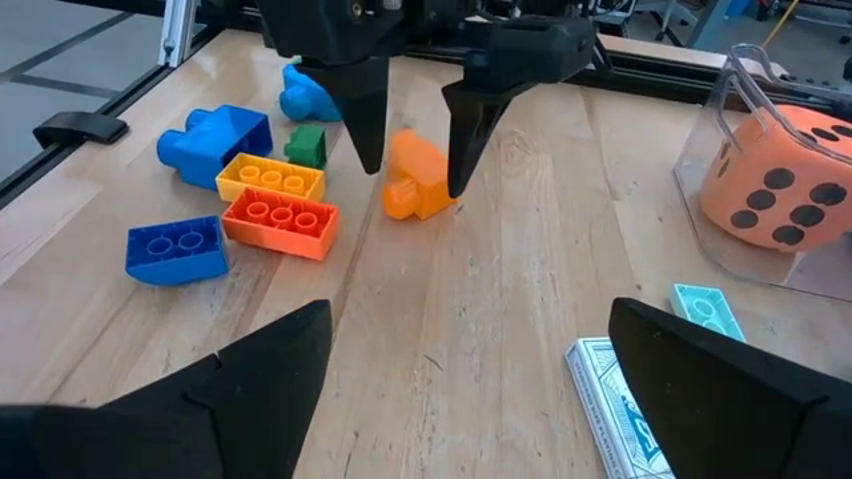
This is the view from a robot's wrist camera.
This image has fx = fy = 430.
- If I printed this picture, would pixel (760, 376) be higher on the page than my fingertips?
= no
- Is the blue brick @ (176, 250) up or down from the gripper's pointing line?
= down
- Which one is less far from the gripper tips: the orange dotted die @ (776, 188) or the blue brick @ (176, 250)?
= blue brick
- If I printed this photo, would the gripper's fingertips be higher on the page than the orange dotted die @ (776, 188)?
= no
